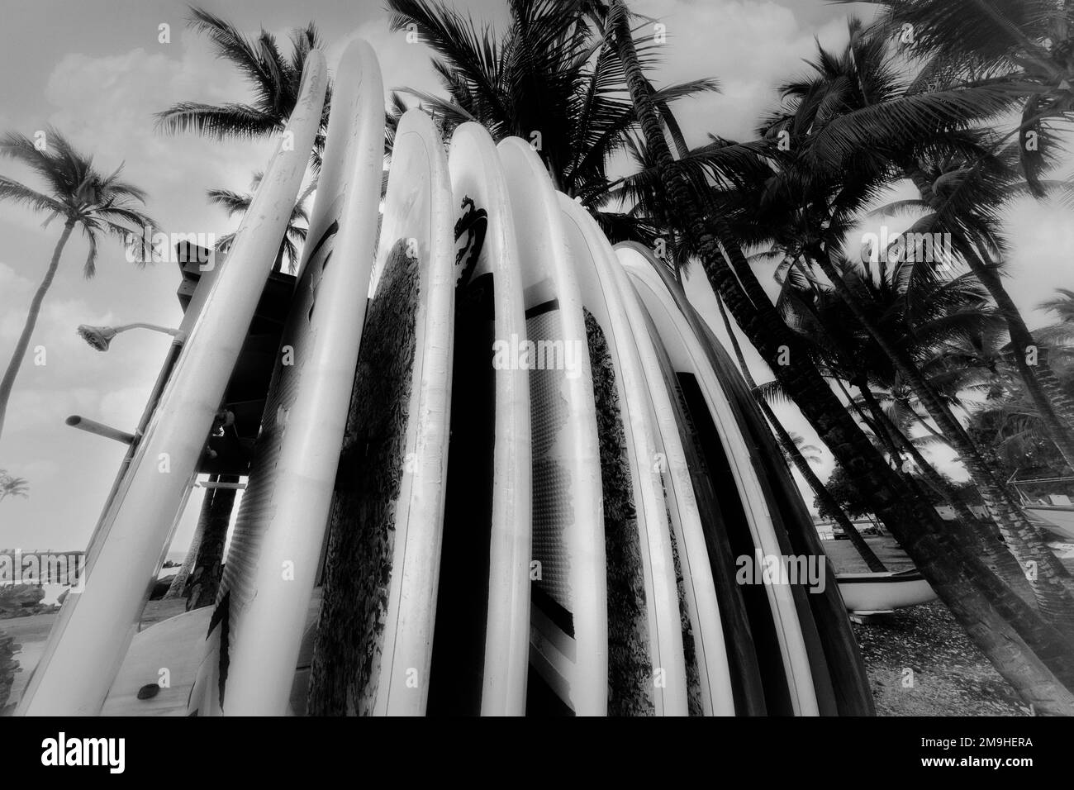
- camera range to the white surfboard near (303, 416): 1.9 m
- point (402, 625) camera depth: 1.7 m
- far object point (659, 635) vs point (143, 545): point (659, 635)
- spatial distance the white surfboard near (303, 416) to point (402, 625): 0.7 m
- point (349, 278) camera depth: 2.1 m
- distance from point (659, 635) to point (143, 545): 1.6 m
